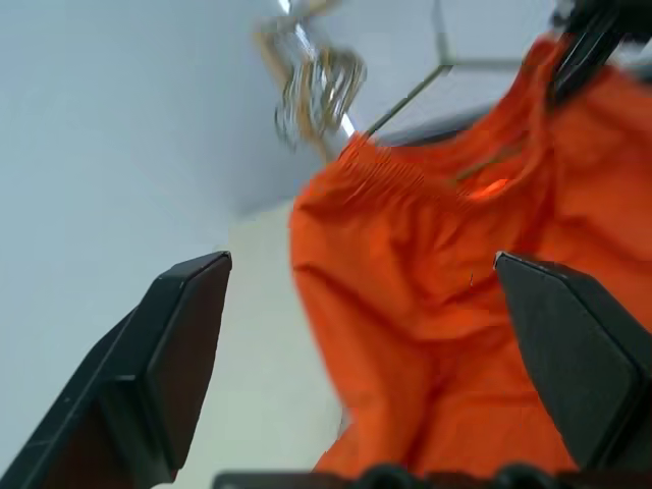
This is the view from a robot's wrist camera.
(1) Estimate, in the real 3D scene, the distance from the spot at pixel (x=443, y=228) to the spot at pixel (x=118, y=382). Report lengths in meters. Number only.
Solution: 0.230
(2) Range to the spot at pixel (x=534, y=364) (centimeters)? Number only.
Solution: 8.9
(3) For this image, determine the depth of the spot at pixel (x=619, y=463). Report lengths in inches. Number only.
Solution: 2.6
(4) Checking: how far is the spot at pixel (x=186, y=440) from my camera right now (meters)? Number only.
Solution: 0.074
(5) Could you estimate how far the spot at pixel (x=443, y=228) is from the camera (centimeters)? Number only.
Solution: 26.1
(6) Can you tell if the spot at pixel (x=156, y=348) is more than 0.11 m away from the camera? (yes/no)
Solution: No.
